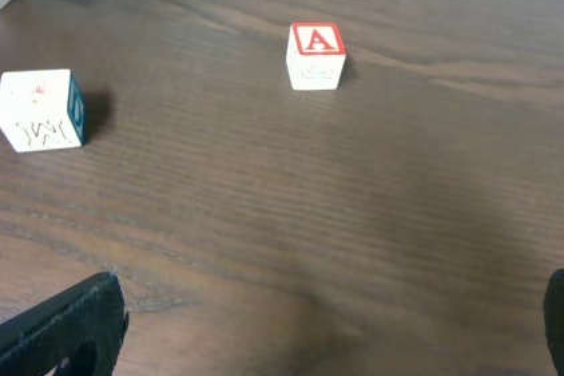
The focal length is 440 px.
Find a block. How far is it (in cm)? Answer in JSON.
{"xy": [39, 113], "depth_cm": 20.2}
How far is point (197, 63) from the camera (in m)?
0.28
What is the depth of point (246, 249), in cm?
21.0
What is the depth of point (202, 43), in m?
0.29
